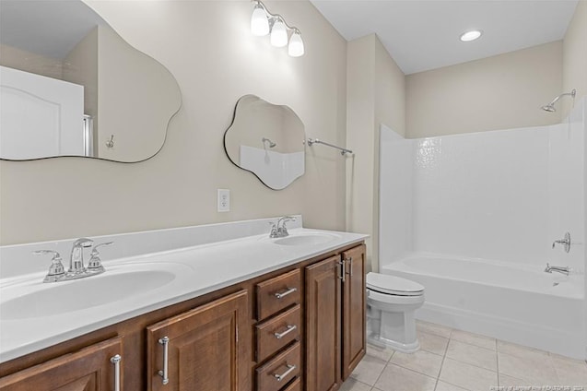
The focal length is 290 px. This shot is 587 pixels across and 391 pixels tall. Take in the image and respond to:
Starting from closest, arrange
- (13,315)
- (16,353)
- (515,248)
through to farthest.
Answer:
(16,353), (13,315), (515,248)

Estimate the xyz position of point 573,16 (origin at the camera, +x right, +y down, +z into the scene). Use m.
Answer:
(2.28, -1.46, 2.37)

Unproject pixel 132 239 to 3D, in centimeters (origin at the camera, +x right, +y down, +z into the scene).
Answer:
(-64, 17, 115)

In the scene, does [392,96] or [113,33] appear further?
[392,96]

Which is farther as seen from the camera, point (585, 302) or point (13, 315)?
point (585, 302)

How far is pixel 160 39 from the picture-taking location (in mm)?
1276

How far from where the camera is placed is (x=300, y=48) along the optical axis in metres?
1.96

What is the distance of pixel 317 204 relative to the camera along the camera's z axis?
7.78 ft

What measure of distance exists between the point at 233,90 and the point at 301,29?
3.07 ft

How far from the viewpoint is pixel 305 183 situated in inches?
88.0

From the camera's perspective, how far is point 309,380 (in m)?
1.30

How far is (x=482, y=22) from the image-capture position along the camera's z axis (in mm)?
2504

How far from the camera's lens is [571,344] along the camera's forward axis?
2052mm

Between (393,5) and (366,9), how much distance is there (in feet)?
0.68

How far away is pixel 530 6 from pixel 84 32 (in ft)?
9.92

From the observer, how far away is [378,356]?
2.07 m

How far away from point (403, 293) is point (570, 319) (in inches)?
47.4

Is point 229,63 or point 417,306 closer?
point 229,63

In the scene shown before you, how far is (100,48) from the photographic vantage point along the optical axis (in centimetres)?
109

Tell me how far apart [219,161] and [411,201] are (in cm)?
269

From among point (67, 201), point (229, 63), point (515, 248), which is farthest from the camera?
point (515, 248)

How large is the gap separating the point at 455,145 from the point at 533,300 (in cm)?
173

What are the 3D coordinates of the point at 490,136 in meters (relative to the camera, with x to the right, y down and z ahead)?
(2.09, -0.63, 3.10)
